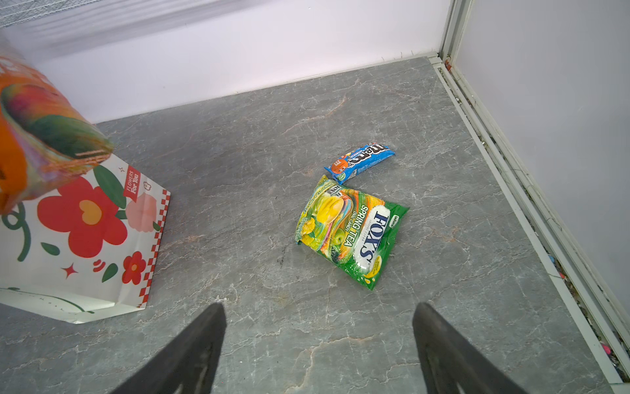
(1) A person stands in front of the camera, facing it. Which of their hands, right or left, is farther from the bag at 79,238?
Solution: left
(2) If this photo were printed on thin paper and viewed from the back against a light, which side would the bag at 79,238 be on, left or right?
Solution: right
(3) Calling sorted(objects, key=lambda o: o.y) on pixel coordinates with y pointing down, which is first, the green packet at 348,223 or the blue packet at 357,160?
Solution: the blue packet
